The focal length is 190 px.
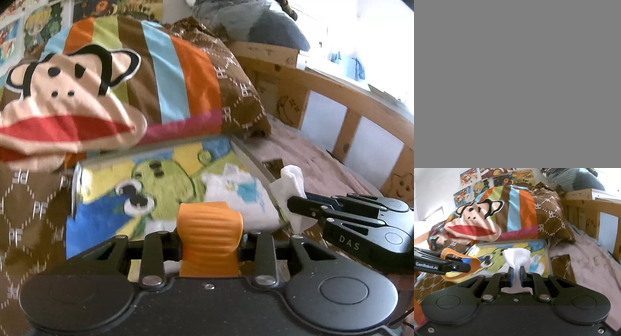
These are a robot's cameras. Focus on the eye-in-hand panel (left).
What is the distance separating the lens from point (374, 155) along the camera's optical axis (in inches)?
15.32

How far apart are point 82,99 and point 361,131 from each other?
0.685 metres

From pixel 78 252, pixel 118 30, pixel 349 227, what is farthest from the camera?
pixel 118 30

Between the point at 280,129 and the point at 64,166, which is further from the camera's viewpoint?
the point at 280,129

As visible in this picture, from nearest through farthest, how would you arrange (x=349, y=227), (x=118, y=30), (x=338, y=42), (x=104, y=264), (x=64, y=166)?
1. (x=104, y=264)
2. (x=349, y=227)
3. (x=64, y=166)
4. (x=118, y=30)
5. (x=338, y=42)

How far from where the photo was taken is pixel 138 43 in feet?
1.242

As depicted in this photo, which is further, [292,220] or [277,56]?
[277,56]

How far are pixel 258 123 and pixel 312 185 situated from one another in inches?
7.75

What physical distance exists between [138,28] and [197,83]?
282 millimetres

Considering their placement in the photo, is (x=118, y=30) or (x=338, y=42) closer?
(x=118, y=30)

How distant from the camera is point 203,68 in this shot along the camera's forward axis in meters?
0.389

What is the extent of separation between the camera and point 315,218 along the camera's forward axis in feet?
0.590

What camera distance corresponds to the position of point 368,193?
351 mm

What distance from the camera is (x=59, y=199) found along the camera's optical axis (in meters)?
0.280

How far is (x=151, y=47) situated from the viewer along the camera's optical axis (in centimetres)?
38.0

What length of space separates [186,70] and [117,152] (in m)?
0.235

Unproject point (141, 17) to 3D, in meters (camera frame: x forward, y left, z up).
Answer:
(0.780, 0.396, 0.924)

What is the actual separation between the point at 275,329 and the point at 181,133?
0.400 m

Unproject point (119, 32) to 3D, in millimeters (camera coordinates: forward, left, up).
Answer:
(384, 255, 404)

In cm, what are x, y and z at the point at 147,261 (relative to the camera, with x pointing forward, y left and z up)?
(6.9, 2.5, -3.4)

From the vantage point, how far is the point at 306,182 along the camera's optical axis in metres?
0.392

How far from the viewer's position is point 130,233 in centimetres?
27.8

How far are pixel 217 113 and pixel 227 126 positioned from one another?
1.61 inches
